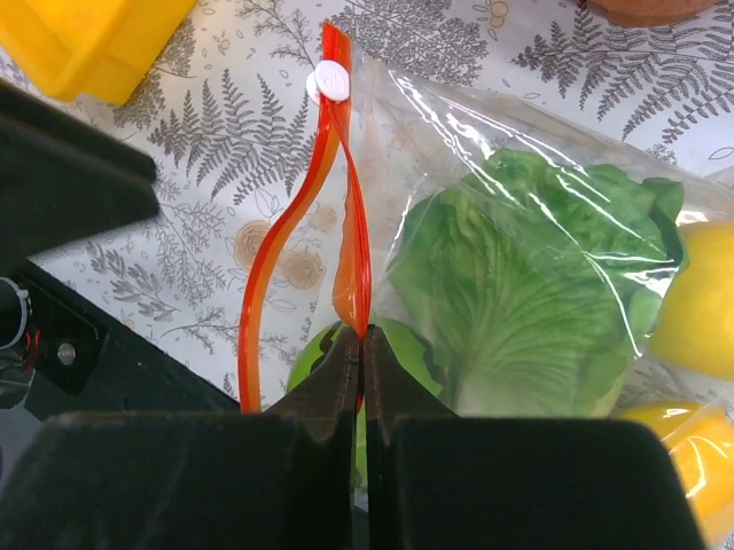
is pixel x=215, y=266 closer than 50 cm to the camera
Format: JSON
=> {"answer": true}
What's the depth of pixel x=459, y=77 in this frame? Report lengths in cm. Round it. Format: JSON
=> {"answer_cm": 29}
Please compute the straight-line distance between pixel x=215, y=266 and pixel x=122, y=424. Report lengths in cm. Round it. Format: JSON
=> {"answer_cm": 33}
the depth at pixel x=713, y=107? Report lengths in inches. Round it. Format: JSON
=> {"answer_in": 10}
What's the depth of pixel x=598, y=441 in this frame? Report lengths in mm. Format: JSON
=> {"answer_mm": 33}
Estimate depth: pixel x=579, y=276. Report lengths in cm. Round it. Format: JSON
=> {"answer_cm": 20}
